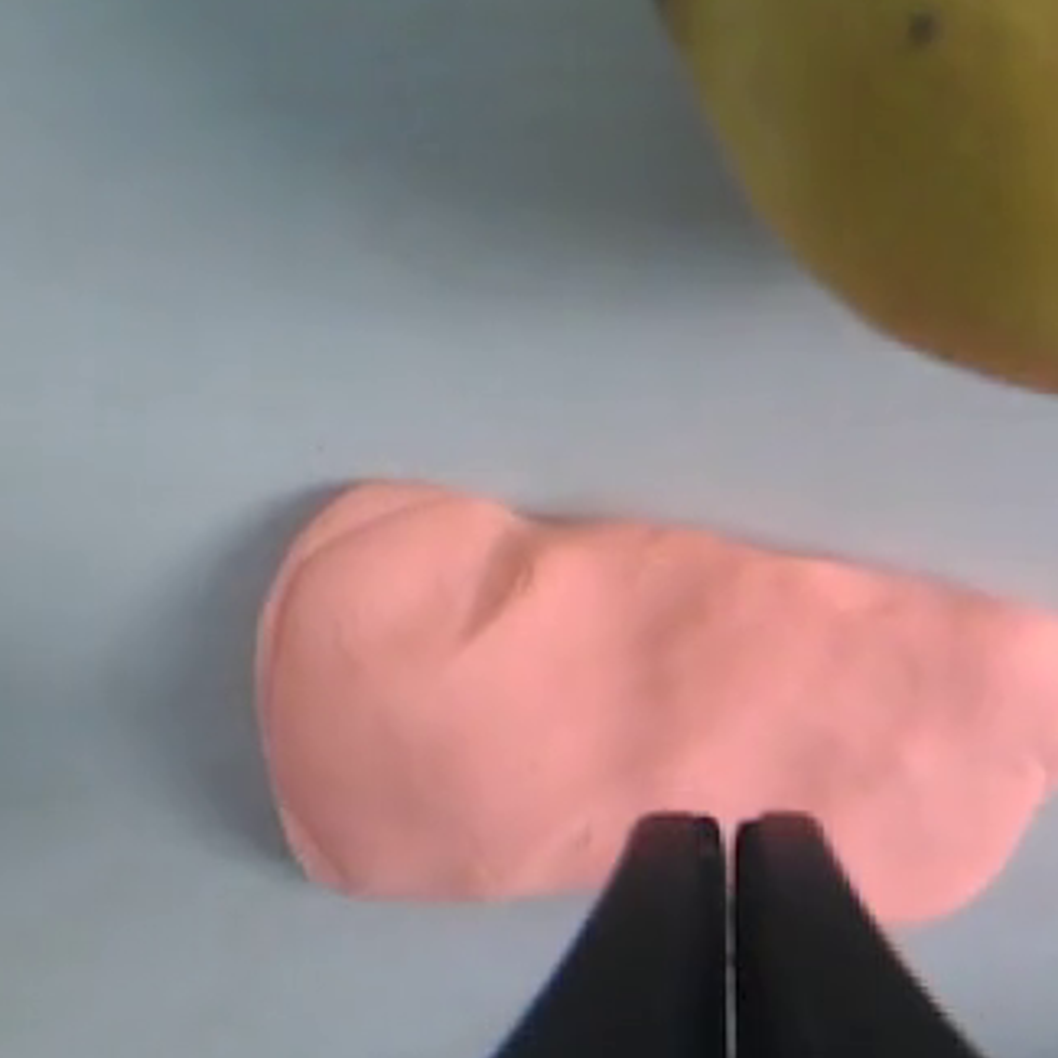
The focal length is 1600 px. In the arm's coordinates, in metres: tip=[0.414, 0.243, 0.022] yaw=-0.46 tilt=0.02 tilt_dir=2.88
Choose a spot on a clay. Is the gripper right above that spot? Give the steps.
Clay: at (493, 682)
Going straight down, the gripper lands at: (735, 721)
Gap right in the image ~ -0.023 m
Gap up in the image ~ 0.003 m
Image right, in the arm's axes = (cos(yaw), sin(yaw)) = (cos(-0.46), sin(-0.46)) = (0.896, -0.444)
Image up, in the arm's axes = (-sin(yaw), cos(yaw)) = (0.444, 0.896)
Move = gap right * image right + gap up * image up = -0.023 * (0.896, -0.444) + 0.003 * (0.444, 0.896) = (-0.019, 0.013) m
Target = tip + move = (0.414, 0.243) + (-0.019, 0.013) = (0.395, 0.256) m
Length of the move = sqrt((-0.019)**2 + 0.013**2) = 0.023 m
Lined up (within 0.02 m)? 0.023 >= 0.02, so no
